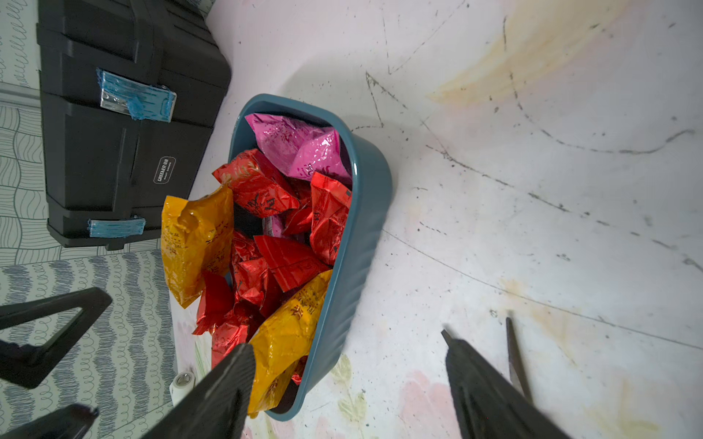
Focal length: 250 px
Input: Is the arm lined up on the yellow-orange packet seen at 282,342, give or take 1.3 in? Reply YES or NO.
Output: NO
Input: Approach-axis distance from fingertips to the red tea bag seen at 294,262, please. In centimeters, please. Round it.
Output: 10 cm
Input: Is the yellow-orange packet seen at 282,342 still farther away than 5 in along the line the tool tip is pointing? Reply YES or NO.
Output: NO
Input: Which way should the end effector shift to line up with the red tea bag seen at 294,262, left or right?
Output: left
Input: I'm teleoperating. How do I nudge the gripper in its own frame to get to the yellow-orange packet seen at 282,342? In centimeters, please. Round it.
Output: 5 cm left, 7 cm down and 6 cm forward
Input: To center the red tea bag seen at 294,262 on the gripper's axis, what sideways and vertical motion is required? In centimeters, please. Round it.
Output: 4 cm left and 3 cm down
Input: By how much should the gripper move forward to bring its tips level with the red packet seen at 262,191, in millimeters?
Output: 139 mm
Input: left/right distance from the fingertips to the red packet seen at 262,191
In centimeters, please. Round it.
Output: 8 cm left
